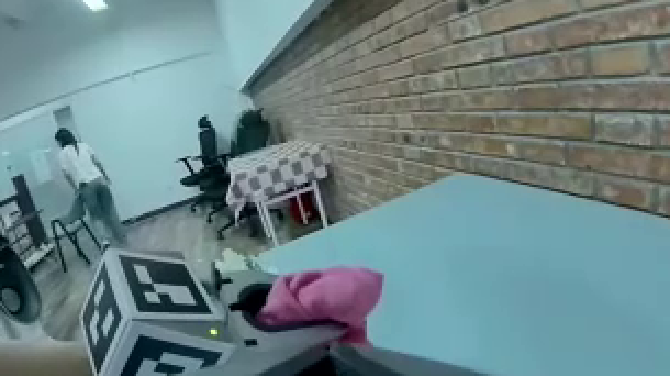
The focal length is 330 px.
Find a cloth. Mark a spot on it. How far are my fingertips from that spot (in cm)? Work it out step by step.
Where the fingertips would meet: at (318, 325), depth ≈ 10.7 cm
Cloth: at (341, 295), depth ≈ 26.2 cm
Forward = object depth - fingertip depth = 26.2 - 10.7 = 15.5 cm
Right of the fingertips ≈ 0.9 cm
Down from the fingertips ≈ 5.1 cm
Distance = sqrt(forward^2 + right^2 + down^2) = sqrt(15.5^2 + 0.9^2 + 5.1^2) = 16.3 cm
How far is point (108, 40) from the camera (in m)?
3.699
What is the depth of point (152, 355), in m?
0.153
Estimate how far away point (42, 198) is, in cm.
380.0
